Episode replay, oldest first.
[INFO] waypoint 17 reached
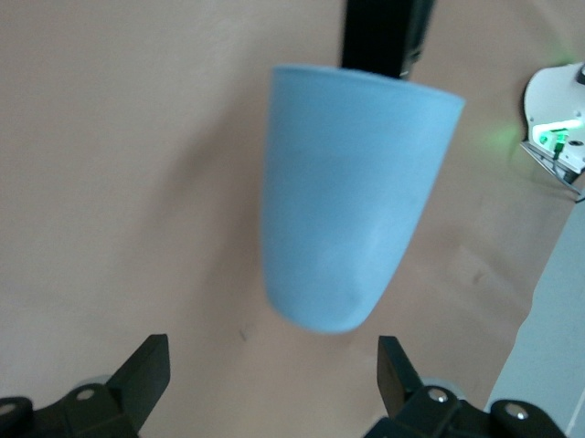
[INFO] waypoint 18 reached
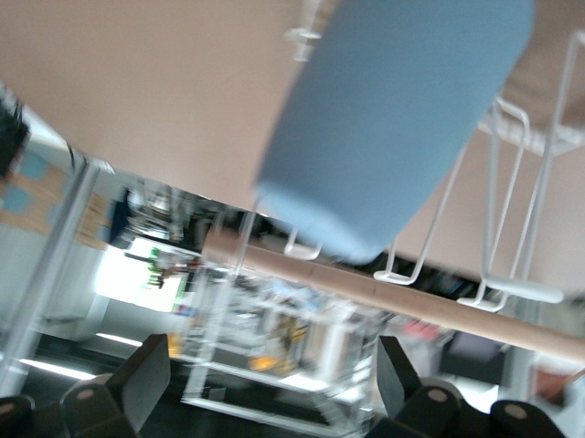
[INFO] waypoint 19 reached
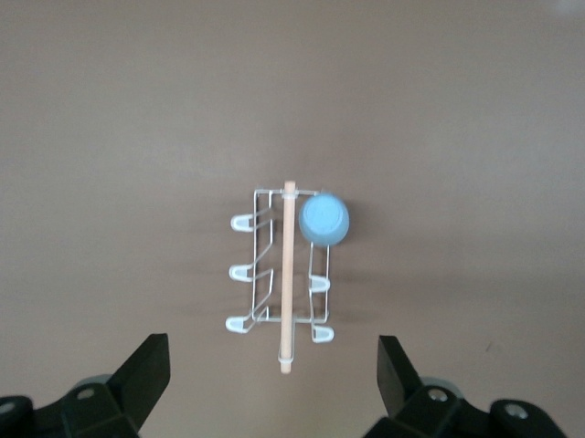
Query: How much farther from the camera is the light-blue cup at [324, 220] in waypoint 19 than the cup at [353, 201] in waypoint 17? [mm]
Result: 322 mm
